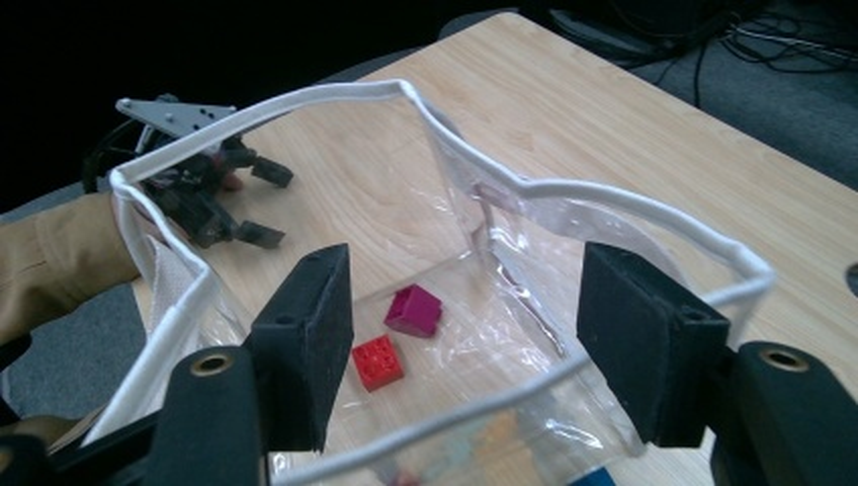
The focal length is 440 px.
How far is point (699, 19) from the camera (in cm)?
143.6
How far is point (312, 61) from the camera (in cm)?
138.3
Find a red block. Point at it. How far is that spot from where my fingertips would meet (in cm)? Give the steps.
Where the fingertips would meet: at (463, 269), depth ≈ 11.2 cm
Red block: at (373, 355), depth ≈ 33.6 cm
Ahead = object depth - fingertip depth = 33.6 - 11.2 = 22.4 cm
Right of the fingertips ≈ -5.1 cm
Down from the fingertips ≈ 7.9 cm
Distance = √(ahead² + right² + down²) = √(22.4² + (-5.1)² + 7.9²) = 24.3 cm
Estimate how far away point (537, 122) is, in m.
0.498
